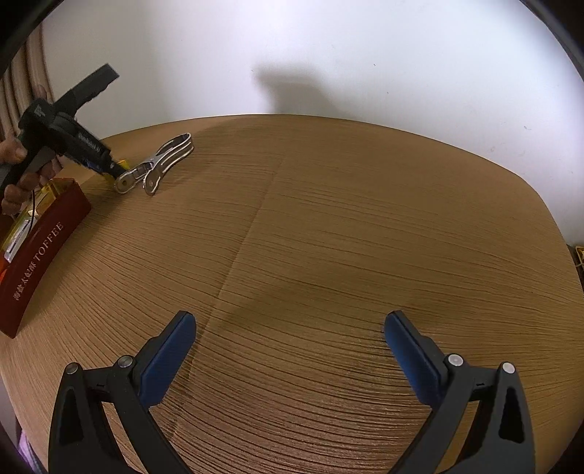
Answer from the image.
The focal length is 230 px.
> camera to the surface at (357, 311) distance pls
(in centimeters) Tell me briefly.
Close to 12.5 cm.
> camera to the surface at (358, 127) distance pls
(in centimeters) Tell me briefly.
Close to 32.0 cm.
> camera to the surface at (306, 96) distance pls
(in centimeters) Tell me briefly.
Close to 34.7 cm.
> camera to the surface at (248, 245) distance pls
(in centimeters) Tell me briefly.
Close to 16.1 cm.
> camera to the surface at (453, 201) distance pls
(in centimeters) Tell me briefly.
Close to 19.5 cm.
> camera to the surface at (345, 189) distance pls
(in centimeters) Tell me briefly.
Close to 20.3 cm.
